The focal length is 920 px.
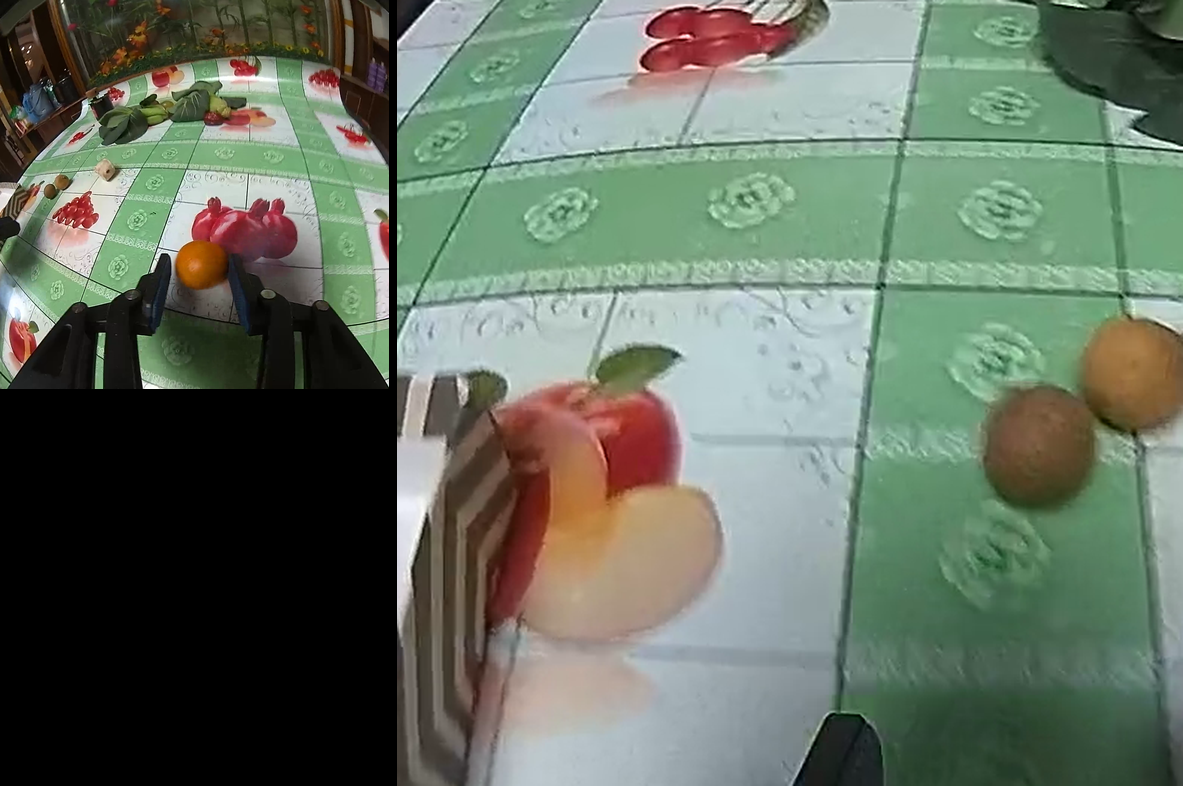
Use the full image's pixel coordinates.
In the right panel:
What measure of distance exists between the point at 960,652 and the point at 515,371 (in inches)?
5.15

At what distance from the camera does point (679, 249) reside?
24.2 cm

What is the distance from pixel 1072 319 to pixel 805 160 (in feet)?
0.310

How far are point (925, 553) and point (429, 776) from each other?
0.339 feet

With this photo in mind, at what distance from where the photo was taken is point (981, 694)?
155 millimetres

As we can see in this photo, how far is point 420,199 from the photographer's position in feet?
0.941

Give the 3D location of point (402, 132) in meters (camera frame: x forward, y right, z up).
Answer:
(0.319, -0.152, 0.100)

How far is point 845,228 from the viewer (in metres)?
0.237

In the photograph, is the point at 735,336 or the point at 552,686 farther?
the point at 735,336

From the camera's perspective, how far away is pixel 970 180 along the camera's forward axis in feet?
0.797

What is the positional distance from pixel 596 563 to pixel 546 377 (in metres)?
0.056

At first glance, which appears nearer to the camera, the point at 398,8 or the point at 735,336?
the point at 735,336

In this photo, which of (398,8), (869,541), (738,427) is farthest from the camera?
(398,8)

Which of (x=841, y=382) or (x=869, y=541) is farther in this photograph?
(x=841, y=382)

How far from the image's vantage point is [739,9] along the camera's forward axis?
1.090 ft

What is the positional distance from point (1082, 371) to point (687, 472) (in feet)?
0.279

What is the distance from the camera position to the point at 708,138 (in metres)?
0.274

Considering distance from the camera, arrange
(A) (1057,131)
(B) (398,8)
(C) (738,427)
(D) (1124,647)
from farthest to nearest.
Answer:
(B) (398,8) > (A) (1057,131) > (C) (738,427) > (D) (1124,647)

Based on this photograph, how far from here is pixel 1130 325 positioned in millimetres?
175

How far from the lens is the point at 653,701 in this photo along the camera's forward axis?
0.165 meters

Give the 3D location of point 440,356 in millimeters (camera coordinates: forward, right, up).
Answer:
(235, -94, 12)

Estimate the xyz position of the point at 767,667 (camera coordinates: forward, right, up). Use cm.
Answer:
(16.5, -0.5, -5.0)
